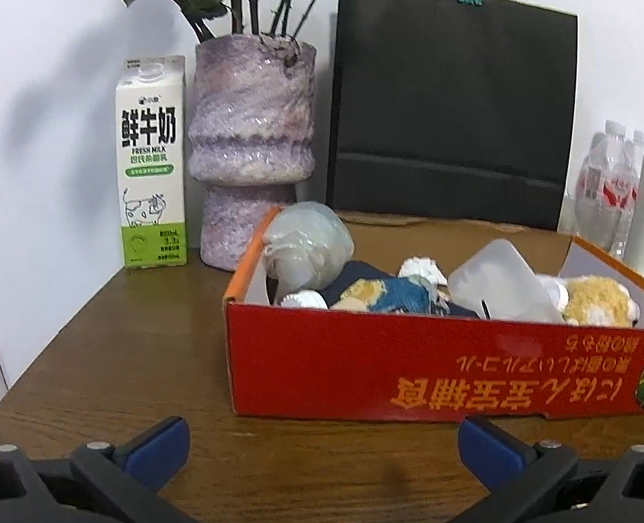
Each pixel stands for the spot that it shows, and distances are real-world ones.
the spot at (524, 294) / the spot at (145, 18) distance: 20.8 inches
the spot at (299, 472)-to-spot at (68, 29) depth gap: 10.0 inches
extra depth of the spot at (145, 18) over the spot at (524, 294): 7.7 inches
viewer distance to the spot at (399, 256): 16.9 inches
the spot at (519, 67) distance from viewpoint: 15.0 inches
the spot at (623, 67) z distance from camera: 18.5 inches
